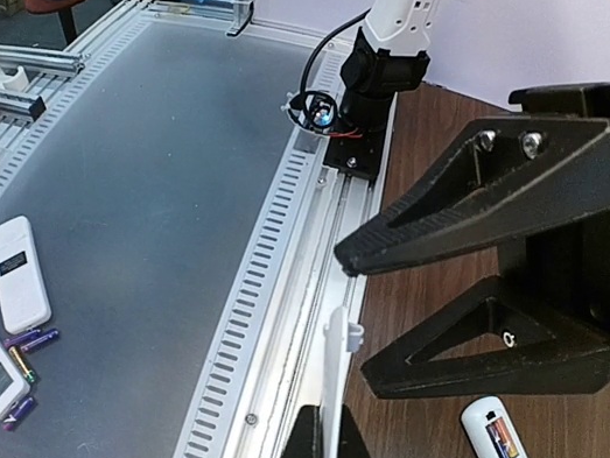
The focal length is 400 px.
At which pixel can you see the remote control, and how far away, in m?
(498, 437), 0.305 m

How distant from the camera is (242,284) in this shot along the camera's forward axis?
386mm

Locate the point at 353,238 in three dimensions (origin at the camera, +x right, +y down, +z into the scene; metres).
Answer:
(0.012, 0.002, 0.100)

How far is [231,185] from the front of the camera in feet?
1.47

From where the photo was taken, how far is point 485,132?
0.379 ft

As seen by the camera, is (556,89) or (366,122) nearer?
(556,89)

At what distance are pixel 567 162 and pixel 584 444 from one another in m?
0.43

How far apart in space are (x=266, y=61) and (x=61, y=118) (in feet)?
1.07

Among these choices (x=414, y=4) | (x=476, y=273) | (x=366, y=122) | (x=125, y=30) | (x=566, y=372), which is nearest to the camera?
(x=566, y=372)

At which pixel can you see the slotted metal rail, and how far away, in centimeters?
(246,293), 38.2 centimeters

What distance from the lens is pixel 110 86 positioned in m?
0.52

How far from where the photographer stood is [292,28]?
639 millimetres

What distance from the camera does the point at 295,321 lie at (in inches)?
14.67

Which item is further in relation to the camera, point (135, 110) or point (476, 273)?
point (135, 110)

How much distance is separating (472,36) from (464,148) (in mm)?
576

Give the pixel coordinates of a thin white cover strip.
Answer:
(336,394)

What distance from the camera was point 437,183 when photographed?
0.11 m

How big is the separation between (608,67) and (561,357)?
68.4 cm

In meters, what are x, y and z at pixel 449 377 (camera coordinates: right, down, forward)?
(0.043, 0.044, 0.107)

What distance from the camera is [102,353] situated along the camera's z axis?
1.080 ft
